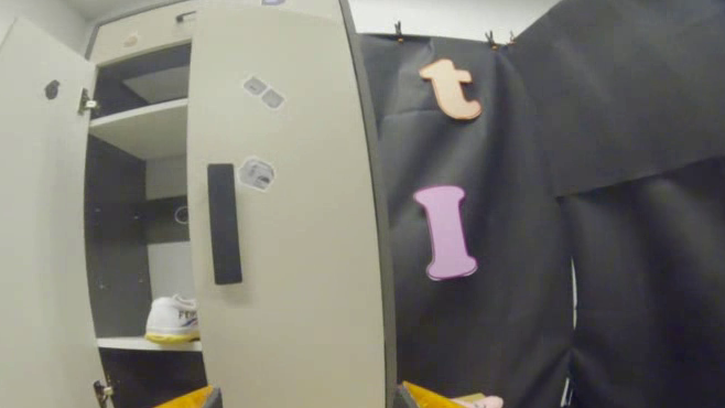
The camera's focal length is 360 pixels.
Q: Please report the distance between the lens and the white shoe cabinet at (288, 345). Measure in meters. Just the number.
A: 0.405
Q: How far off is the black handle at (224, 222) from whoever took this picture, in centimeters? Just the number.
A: 38.3
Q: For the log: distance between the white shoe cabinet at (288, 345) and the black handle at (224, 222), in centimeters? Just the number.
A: 19.4
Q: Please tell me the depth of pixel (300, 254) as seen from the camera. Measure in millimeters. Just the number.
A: 441
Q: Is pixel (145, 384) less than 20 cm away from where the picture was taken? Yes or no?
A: no
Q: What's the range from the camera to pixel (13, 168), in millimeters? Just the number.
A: 294
